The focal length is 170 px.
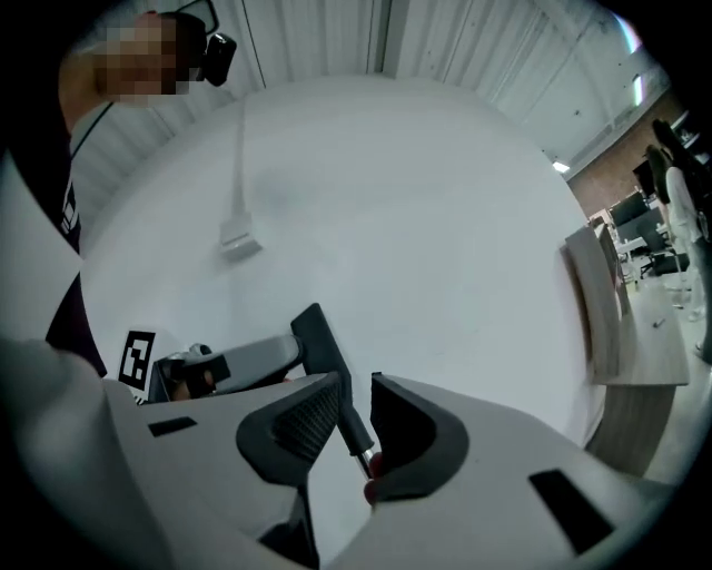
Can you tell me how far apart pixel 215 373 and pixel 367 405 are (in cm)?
29.3

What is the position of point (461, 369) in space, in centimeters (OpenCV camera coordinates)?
(23.8, 18.4, 32.0)

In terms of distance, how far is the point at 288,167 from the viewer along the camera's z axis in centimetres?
41.7

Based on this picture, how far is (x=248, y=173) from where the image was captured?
1.346 feet

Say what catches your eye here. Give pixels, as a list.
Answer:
- wand [354,429]

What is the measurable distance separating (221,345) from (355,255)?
365 millimetres

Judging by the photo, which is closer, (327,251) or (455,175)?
(327,251)

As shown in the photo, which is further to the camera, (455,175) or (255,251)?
(455,175)

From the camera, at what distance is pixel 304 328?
0.30 meters

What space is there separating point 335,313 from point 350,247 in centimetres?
14.8

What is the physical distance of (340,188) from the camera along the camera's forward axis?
40.3 cm

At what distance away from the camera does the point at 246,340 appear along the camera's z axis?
1.028 ft

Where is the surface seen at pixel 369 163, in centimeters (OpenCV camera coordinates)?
(4.3, -37.1, 43.1)

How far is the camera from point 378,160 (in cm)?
43.5

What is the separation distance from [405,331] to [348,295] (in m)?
0.14

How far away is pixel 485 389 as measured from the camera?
30.9 cm

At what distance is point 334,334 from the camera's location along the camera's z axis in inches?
12.87
